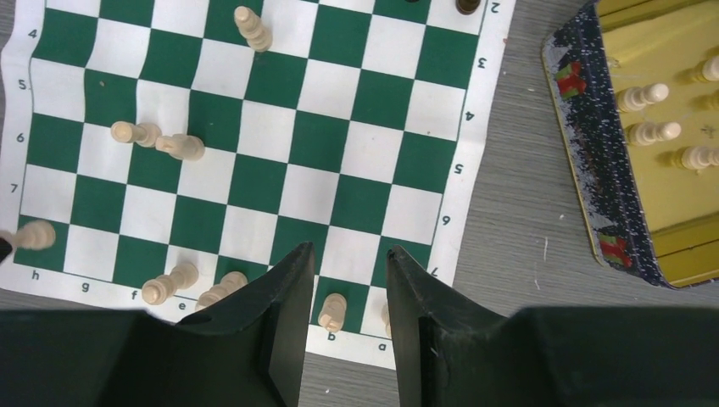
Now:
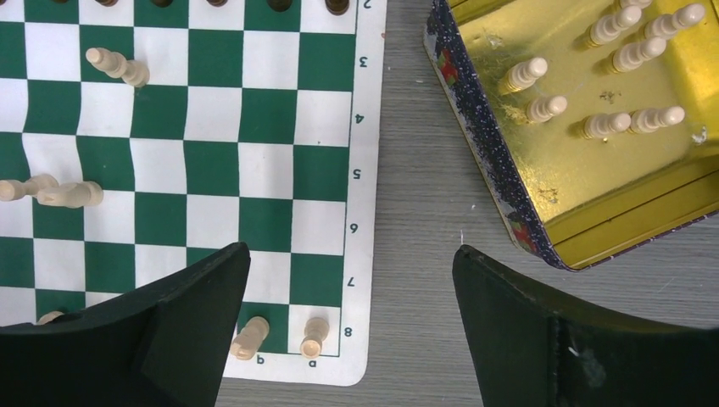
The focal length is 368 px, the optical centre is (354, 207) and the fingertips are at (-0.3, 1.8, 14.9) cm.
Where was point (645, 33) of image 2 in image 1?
out of view
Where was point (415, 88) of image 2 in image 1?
[525, 96]
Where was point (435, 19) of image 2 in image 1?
[575, 32]
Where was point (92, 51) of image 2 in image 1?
[242, 9]
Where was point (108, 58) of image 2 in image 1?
[253, 18]
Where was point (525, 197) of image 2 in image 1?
[638, 211]
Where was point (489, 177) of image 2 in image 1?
[586, 190]
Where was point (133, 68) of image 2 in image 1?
[264, 32]
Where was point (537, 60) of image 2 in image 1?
[660, 86]
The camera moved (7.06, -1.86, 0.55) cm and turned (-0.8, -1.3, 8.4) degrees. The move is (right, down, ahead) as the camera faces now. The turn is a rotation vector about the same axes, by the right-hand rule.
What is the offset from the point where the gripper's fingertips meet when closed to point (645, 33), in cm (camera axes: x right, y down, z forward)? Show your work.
In image 1: out of view, so can't triangulate
Depth ≈ 22.5 cm
Right of the camera ≈ 18.0 cm
Down from the camera ≈ -10.8 cm
From the fingertips = (right, down, depth) − fingertips = (18.0, -10.8, 22.5) − (-0.3, 1.8, 14.9) = (18.3, -12.6, 7.6) cm
Between the fingers? no
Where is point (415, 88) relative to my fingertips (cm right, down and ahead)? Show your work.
In image 1: (525, 96)
Lens distortion: small
With the camera's turn undone = (525, 96) rotated by (0.8, 1.3, -8.4) degrees = (517, 64)
Disparity in x = 517 − 415 = 102 px
Pixels from centre = 517 − 354 = 163 px
Depth = (focal length × move right − pixels from centre × move ahead) ÷ disparity = (368 × 7.06 − 163 × 0.55) ÷ 102 = (2598.08 − 89.65) ÷ 102 = 2508.43 ÷ 102 = 24.6 cm
Right of the camera = (x − centre x) × depth ÷ focal length = (415 − 354) × 24.6 ÷ 368 = 4.1 cm
Down from the camera = (y − centre y) × depth ÷ focal length = (88 − 207) × 24.6 ÷ 368 = -8.0 cm
From the fingertips = (right, down, depth) − fingertips = (4.1, -8.0, 24.6) − (-0.3, 1.8, 14.9) = (4.4, -9.8, 9.7) cm
Between the fingers? no
